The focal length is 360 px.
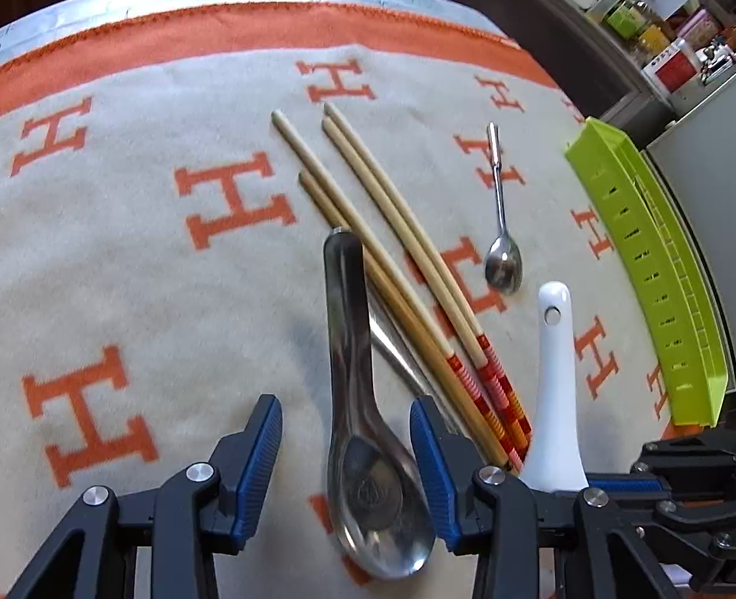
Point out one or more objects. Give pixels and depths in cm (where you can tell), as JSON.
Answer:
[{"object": "blanket", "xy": [109, 247], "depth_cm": 11.8}, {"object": "green tray", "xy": [653, 293]}, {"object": "steel soup spoon", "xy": [363, 446], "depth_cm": 12.2}]

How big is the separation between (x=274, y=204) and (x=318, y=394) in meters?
0.08

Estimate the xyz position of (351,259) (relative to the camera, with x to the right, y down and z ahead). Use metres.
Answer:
(-0.005, -0.012, 0.108)

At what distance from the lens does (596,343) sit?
0.21 metres

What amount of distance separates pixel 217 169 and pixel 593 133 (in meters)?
0.30

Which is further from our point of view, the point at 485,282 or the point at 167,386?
the point at 485,282

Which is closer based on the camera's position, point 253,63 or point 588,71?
point 253,63

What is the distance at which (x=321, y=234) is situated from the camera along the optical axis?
6.14 inches

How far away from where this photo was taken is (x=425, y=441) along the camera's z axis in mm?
100

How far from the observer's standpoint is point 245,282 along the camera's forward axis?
136 mm

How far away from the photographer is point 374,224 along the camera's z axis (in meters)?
0.17

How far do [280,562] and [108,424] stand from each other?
0.264ft

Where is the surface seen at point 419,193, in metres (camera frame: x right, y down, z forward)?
(0.028, -0.057, 0.188)

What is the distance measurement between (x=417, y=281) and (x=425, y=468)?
0.09 m

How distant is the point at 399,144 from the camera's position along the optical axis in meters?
0.20

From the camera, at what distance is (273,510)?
0.11m

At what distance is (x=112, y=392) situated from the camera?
0.10 meters

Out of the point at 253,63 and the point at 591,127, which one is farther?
the point at 591,127
